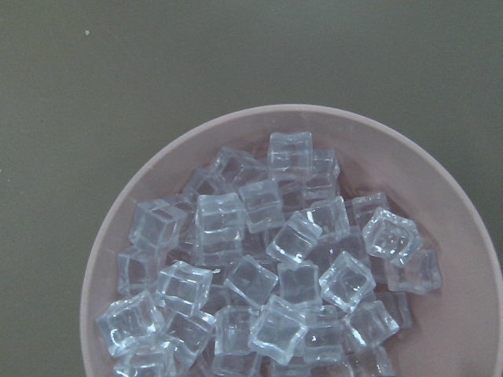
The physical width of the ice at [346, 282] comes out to 2.5 centimetres.
